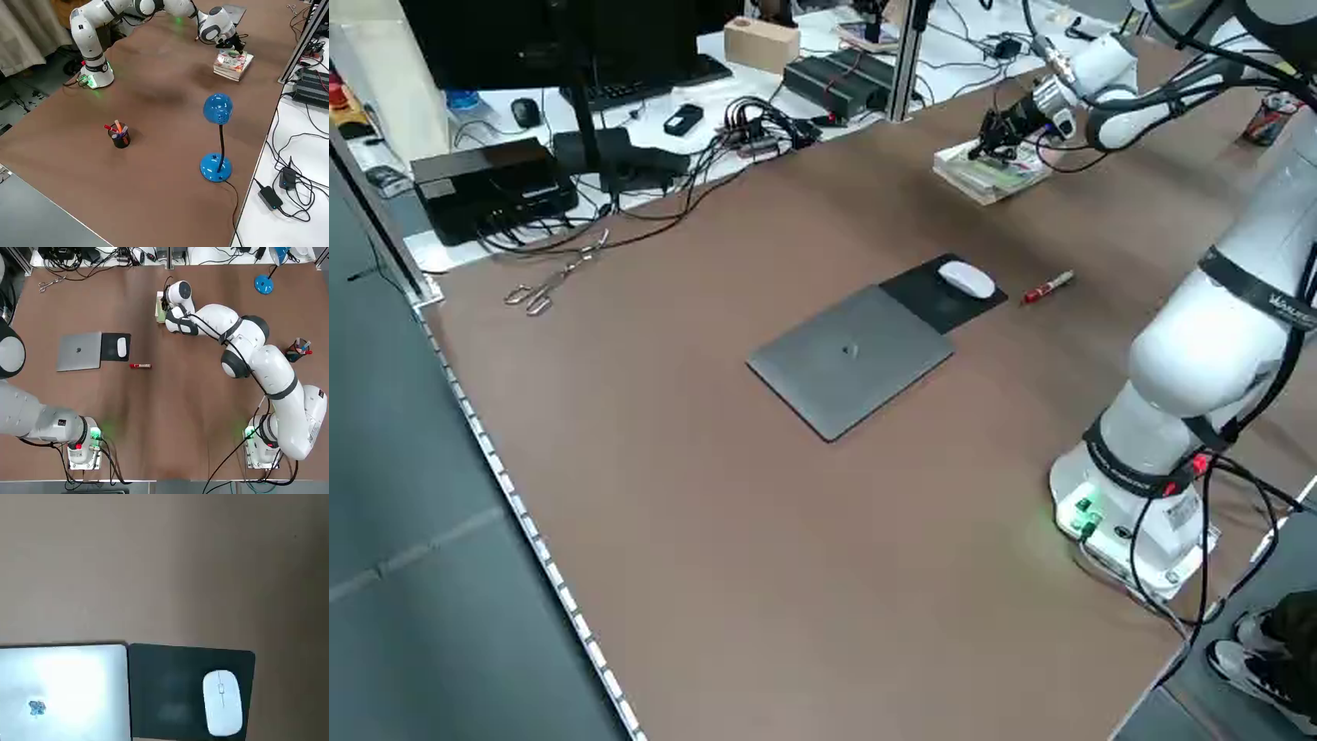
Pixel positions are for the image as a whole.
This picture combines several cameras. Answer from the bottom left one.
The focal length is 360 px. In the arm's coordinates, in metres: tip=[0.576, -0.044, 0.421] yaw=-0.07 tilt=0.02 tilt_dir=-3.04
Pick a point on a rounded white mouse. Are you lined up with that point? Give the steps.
Rounded white mouse: at (222, 703)
Going straight down, the gripper lands at: (130, 622)
Gap right in the picture ≈ 0.147 m
Gap up in the picture ≈ -0.127 m
Picture right, in the arm's axes = (cos(yaw), sin(yaw)) = (cos(-0.07), sin(-0.07)) = (0.998, -0.070)
Picture up, in the arm's axes = (-sin(yaw), cos(yaw)) = (0.070, 0.998)
Move = gap right × picture right + gap up × picture up = 0.147 × (0.998, -0.070) + (-0.127) × (0.070, 0.998) = (0.138, -0.137) m
Target = tip + move = (0.576, -0.044) + (0.138, -0.137) = (0.714, -0.181) m
Distance to move = √(0.138² + (-0.137)²) = 0.194 m
Lined up (within 0.02 m)? 0.194 ≥ 0.02, so no
